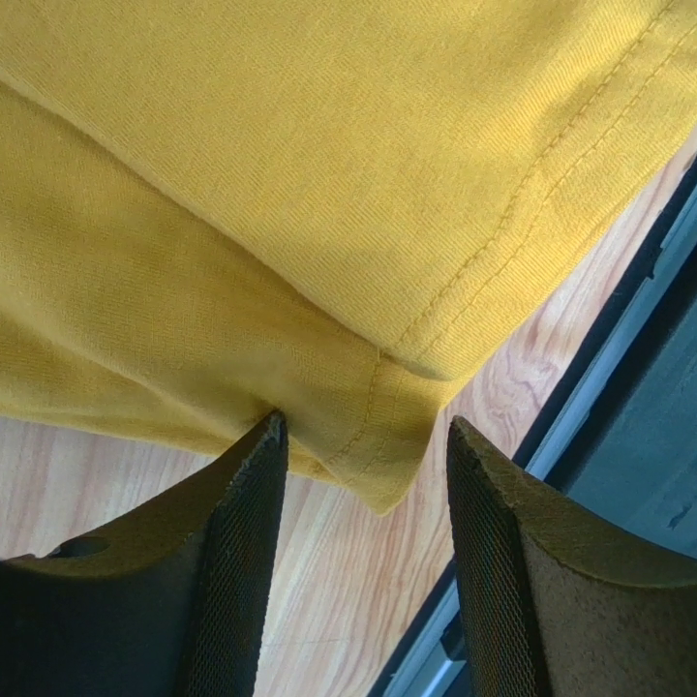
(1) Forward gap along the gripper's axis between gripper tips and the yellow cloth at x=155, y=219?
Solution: 1.0cm.
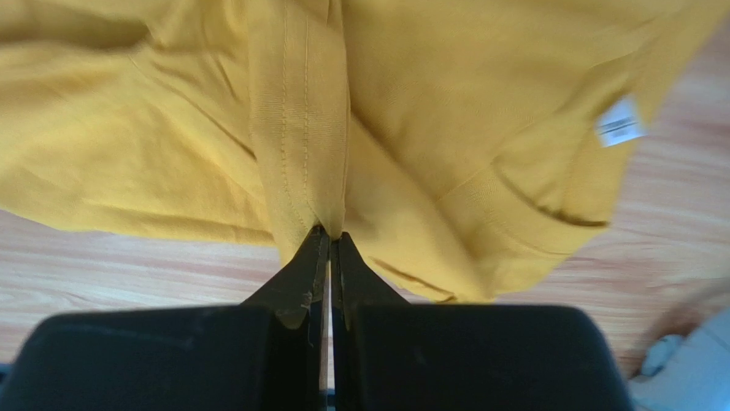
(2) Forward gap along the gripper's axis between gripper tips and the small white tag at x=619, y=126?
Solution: 5.1cm.
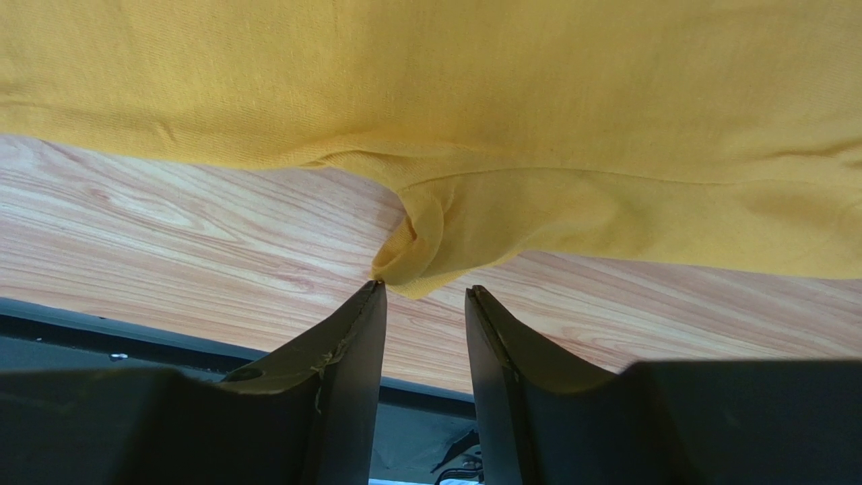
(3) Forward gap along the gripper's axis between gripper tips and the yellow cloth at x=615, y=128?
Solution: 2.4cm.
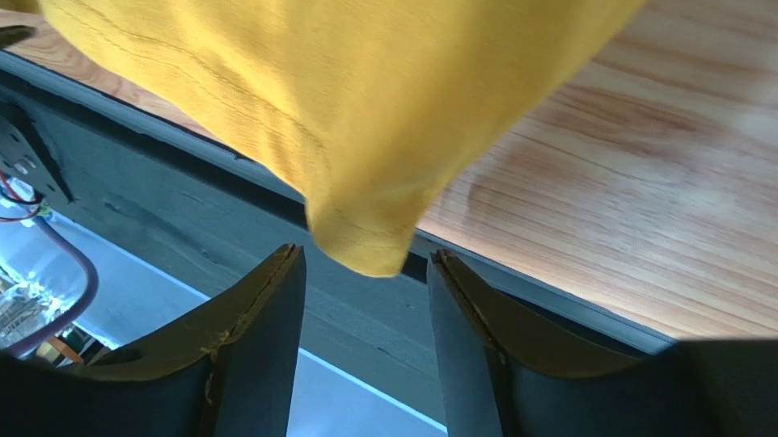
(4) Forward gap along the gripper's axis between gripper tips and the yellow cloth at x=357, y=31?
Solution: 1.4cm.
